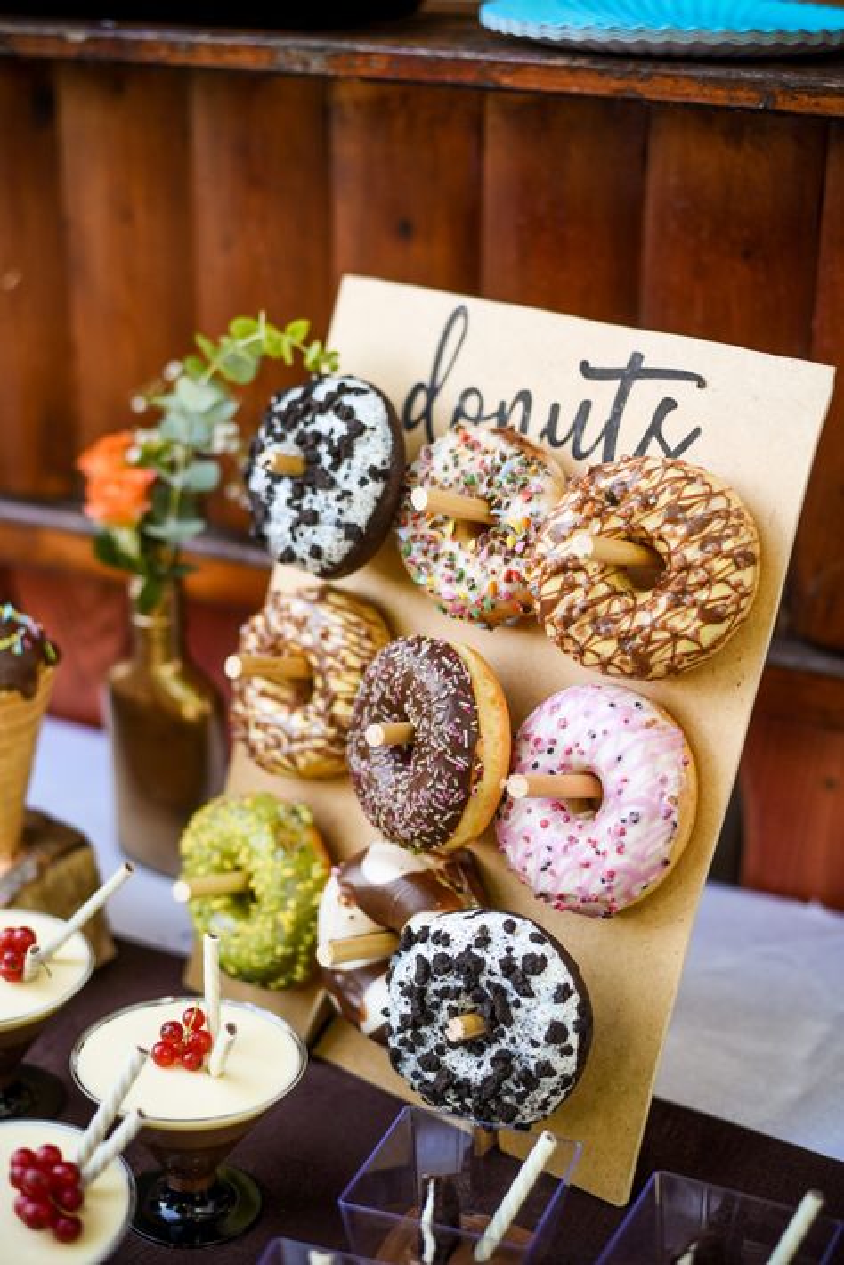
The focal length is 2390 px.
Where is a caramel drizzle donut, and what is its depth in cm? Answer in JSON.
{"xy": [681, 585], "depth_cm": 87.0}
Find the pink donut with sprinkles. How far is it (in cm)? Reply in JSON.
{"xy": [624, 813], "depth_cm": 88.0}
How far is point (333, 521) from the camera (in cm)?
95.7
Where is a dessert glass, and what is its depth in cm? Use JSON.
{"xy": [193, 1114], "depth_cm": 85.6}
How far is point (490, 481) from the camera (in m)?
0.94
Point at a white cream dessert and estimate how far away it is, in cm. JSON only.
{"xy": [193, 1089], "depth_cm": 86.9}
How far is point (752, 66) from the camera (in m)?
0.93
